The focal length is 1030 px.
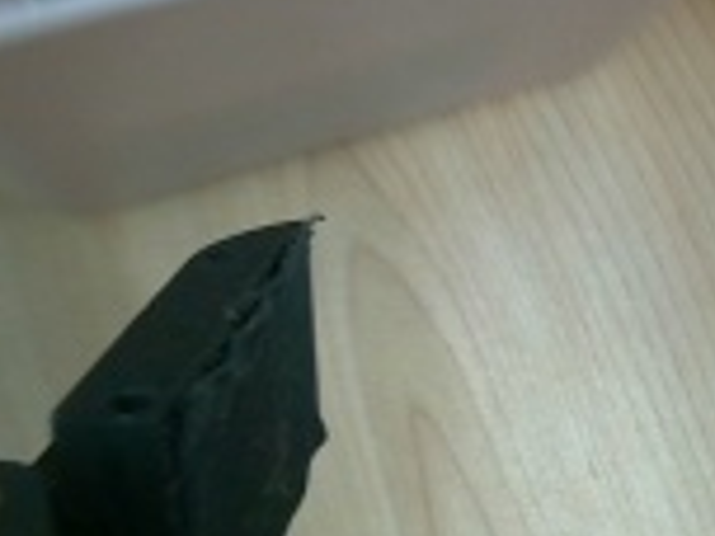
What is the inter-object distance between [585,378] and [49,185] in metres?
0.123

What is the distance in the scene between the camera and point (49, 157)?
0.577 ft

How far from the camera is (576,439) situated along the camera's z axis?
9.32 inches

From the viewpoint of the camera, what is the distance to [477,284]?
0.240 meters

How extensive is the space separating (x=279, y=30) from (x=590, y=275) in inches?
4.93

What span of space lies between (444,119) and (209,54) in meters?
0.109

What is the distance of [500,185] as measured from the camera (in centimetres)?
24.3

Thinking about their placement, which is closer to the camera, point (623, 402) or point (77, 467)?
point (77, 467)

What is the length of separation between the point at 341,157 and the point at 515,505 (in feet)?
0.294

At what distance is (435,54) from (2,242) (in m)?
0.108

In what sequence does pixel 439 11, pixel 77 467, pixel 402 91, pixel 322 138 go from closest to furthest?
pixel 77 467 < pixel 439 11 < pixel 402 91 < pixel 322 138

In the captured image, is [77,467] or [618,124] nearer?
[77,467]

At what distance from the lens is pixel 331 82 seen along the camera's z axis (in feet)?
0.590

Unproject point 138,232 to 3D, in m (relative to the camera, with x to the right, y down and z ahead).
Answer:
(-0.046, -0.008, 0.237)

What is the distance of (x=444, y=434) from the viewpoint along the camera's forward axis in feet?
0.772

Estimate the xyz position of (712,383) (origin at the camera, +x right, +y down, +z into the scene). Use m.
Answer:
(0.087, 0.028, 0.240)

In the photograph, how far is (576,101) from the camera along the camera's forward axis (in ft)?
0.809

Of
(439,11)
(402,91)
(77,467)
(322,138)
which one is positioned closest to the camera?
(77,467)

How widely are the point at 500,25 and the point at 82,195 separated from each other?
0.090 m

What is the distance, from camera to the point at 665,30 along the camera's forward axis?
0.250m

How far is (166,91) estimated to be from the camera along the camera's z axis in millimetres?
154

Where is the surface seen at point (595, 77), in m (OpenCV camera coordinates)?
(0.059, -0.048, 0.248)

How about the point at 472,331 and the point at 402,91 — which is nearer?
the point at 402,91
